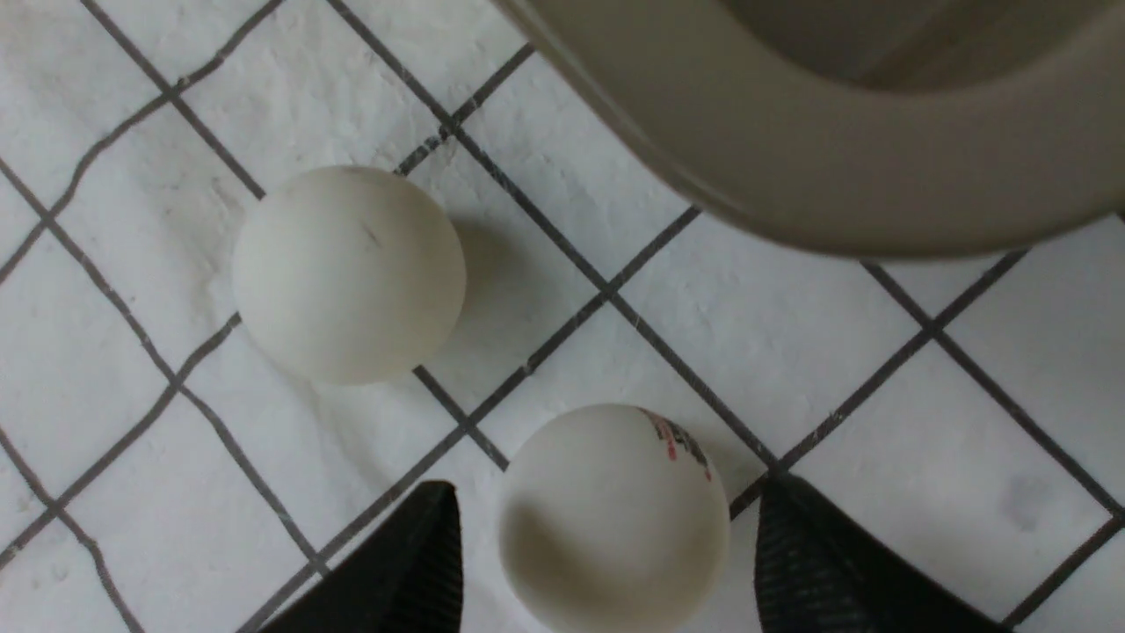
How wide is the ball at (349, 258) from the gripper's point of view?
The estimated width of the ball at (349, 258) is 4.0 cm.

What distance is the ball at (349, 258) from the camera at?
The ball at (349, 258) lies at roughly 13.3 cm from the camera.

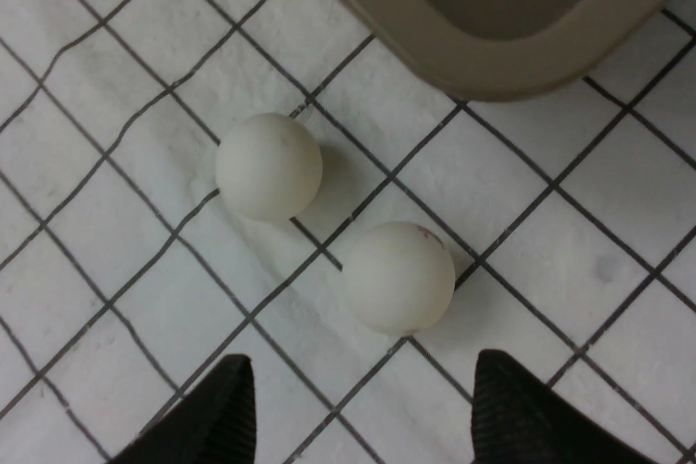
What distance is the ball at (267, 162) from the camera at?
The ball at (267, 162) lies at roughly 20.9 cm from the camera.

